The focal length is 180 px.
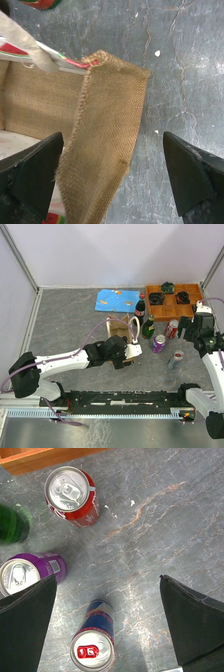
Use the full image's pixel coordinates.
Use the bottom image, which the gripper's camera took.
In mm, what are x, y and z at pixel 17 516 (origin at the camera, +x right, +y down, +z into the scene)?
(-151, -69, 287)

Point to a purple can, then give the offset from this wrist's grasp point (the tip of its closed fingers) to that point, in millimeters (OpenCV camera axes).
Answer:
(25, 574), offset (-101, 0, 70)

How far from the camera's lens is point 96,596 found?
337mm

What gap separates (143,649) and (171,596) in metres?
0.264

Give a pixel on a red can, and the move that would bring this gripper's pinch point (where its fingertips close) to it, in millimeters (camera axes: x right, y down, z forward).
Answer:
[71, 494], offset (-44, -94, 65)

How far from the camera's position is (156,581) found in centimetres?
33.5

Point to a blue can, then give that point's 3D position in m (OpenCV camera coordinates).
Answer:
(94, 646), at (-0.020, 0.098, 0.204)

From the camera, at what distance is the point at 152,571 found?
334 millimetres

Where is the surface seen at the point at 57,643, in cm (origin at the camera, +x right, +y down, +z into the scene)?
(-10.4, 15.8, 34.2)

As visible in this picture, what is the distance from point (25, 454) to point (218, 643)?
333mm

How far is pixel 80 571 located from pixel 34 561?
0.118 m

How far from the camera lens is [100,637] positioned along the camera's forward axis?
0.205 metres

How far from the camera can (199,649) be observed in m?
0.086

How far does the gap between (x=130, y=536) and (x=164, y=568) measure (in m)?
0.084

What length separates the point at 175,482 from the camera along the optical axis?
326 millimetres

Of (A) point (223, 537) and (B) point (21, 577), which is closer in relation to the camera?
(B) point (21, 577)

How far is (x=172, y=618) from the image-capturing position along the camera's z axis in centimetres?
12.0

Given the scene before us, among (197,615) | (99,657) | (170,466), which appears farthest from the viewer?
(170,466)

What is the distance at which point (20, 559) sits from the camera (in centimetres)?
21.8
